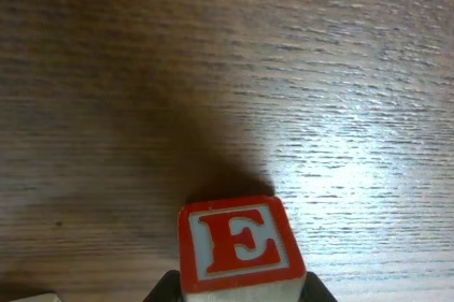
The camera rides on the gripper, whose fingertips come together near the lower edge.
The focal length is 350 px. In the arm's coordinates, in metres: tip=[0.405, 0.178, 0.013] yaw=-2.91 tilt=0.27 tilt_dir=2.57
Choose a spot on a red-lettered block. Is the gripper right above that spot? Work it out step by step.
Red-lettered block: pixel (243, 272)
Going straight down, the gripper lands at: (238, 290)
Gap right in the picture ≈ 0.001 m
Gap up in the picture ≈ 0.016 m
Picture right, in the arm's axes = (cos(yaw), sin(yaw)) = (cos(-2.91), sin(-2.91)) = (-0.973, -0.230)
Picture up, in the arm's axes = (-sin(yaw), cos(yaw)) = (0.230, -0.973)
Move = gap right × picture right + gap up × picture up = 0.001 × (-0.973, -0.230) + 0.016 × (0.230, -0.973) = (0.003, -0.016) m
New position = tip + move = (0.405, 0.178) + (0.003, -0.016) = (0.408, 0.162) m
Distance to move = √(0.003² + (-0.016)²) = 0.016 m
Lined up (within 0.02 m)? 0.016 < 0.02, so yes
